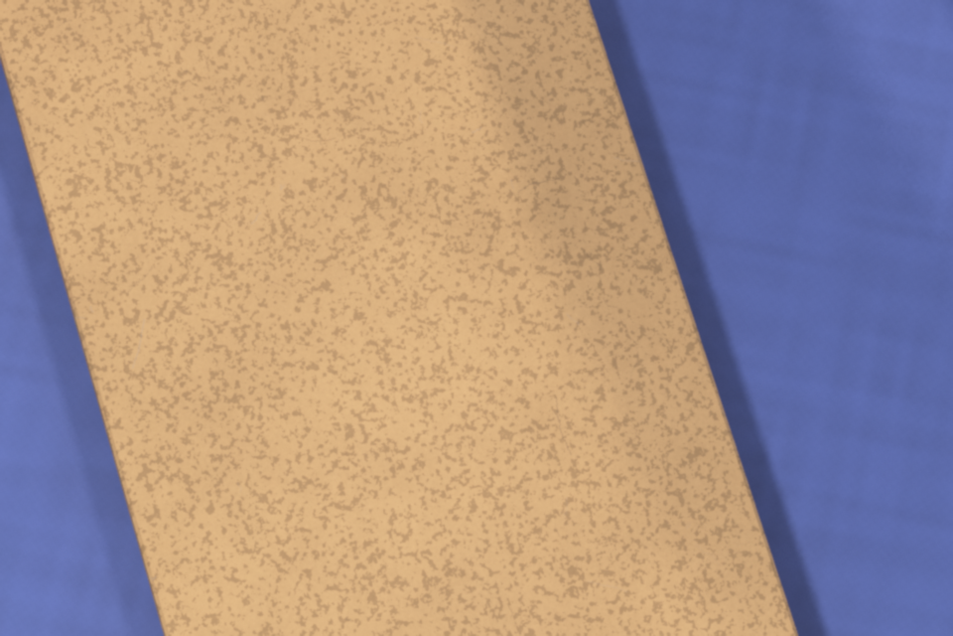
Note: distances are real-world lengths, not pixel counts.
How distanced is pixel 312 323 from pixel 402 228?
2.9cm

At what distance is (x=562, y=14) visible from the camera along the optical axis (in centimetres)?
82.5

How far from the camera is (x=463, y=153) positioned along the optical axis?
2.675 feet

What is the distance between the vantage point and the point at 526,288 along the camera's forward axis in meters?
0.807

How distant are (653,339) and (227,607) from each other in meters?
0.110

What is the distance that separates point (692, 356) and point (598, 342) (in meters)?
0.021

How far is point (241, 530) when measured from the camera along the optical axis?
79.0 cm

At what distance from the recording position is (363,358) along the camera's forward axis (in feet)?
2.629

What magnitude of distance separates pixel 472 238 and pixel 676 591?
9.0cm

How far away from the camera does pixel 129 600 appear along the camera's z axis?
0.807 m

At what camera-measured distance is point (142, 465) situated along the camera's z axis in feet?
2.601

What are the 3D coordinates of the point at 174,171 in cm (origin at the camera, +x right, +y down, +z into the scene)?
(-6.6, -3.2, 81.1)

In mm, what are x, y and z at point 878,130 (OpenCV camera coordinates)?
(92, -43, 845)

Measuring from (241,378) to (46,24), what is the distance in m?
0.092

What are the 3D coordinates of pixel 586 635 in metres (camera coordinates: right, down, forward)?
(0.023, 0.068, 0.787)

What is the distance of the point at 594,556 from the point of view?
791mm

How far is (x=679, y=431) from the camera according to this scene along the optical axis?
2.624 ft

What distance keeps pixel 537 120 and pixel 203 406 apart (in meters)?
0.098
